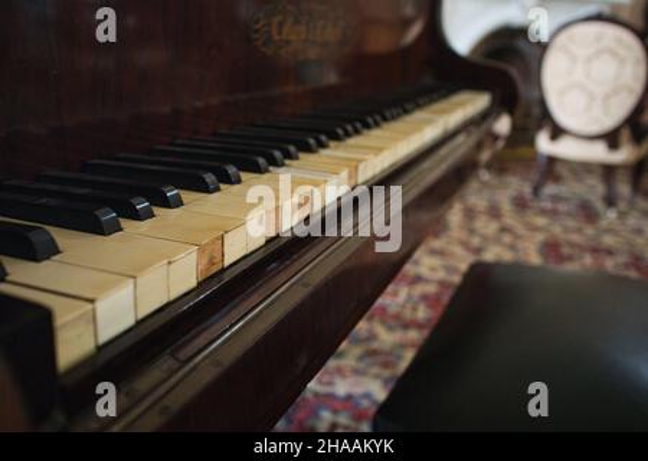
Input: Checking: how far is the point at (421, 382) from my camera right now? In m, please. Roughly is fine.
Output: It's roughly 0.65 metres from the lens.
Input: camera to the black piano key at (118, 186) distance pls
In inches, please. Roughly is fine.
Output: Looks like 22 inches.
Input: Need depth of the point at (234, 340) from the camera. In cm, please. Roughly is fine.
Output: It's roughly 52 centimetres from the lens.
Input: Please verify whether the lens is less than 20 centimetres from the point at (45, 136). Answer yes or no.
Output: no
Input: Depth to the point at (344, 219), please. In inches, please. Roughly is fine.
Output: Estimated at 24 inches.
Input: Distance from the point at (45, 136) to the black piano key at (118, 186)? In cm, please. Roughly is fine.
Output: Roughly 5 centimetres in a straight line.
